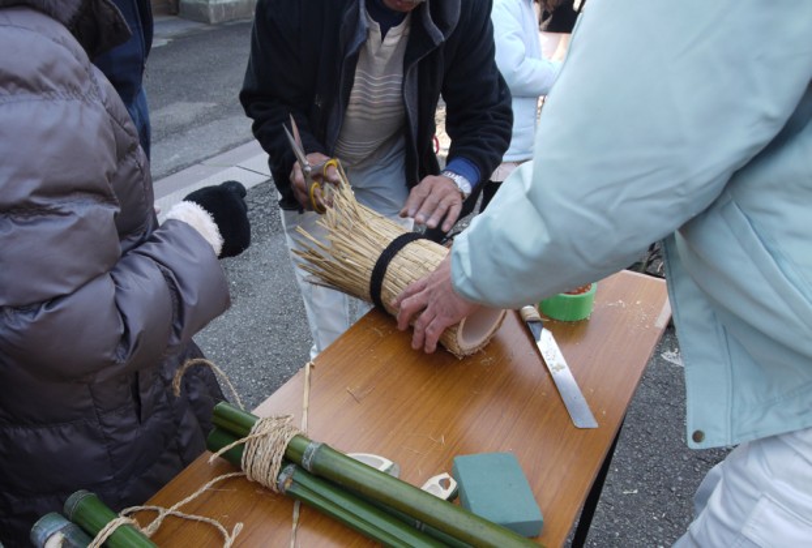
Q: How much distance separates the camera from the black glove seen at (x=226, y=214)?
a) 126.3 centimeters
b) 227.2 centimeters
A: a
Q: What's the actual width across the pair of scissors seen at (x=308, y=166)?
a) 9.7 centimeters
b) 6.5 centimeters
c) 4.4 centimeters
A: b
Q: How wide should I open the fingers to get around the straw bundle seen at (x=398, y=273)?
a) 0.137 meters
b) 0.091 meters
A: a
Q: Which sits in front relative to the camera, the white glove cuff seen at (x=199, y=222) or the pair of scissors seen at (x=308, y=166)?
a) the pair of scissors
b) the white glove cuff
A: b
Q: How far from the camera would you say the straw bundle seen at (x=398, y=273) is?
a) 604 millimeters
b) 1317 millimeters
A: b
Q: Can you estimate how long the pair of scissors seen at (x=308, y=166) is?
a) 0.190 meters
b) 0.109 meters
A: a
